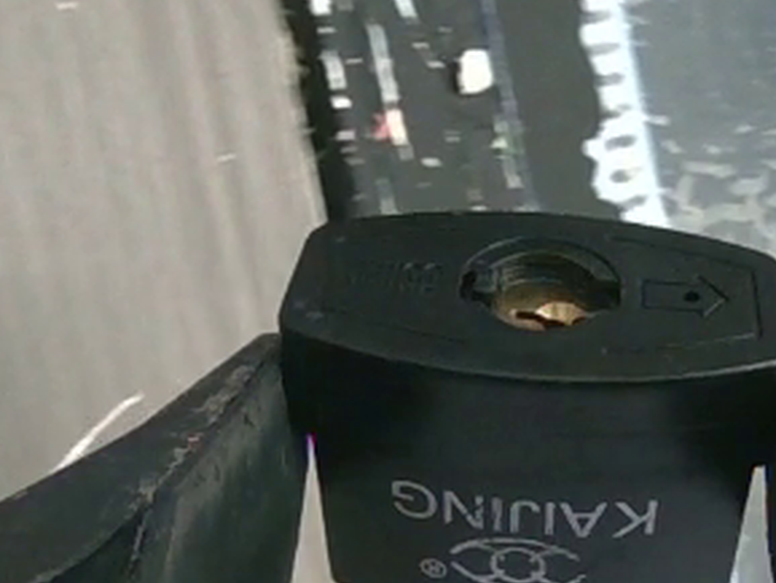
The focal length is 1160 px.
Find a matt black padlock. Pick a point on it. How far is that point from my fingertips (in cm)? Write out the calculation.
Where the fingertips would meet: pixel (522, 375), depth ~ 14.9 cm
Matt black padlock: pixel (538, 361), depth ~ 12.0 cm
Ahead = object depth - fingertip depth = 12.0 - 14.9 = -2.9 cm
Right of the fingertips ~ 0.2 cm
Down from the fingertips ~ -0.5 cm
Straight-line distance = sqrt(ahead**2 + right**2 + down**2) = sqrt((-2.9)**2 + 0.2**2 + (-0.5)**2) = 2.9 cm
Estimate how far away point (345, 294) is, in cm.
12.7
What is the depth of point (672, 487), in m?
0.127
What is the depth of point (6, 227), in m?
0.260
